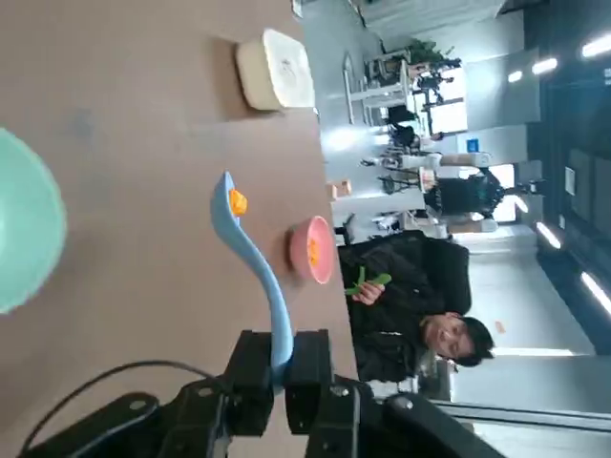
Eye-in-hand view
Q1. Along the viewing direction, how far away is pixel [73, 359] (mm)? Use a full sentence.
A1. The distance between the lens and pixel [73, 359] is 300 mm.

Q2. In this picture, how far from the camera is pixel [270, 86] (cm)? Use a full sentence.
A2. The estimated depth of pixel [270, 86] from the camera is 57.2 cm.

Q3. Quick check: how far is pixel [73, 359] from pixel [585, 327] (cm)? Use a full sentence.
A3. The segment joining pixel [73, 359] and pixel [585, 327] has a length of 770.7 cm.

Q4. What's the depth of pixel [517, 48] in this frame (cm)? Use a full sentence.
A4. From the lens, pixel [517, 48] is about 714.8 cm away.

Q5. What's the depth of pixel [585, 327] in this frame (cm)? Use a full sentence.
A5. From the viewpoint of this photo, pixel [585, 327] is 612.0 cm away.

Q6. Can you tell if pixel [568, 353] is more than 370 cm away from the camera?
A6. yes

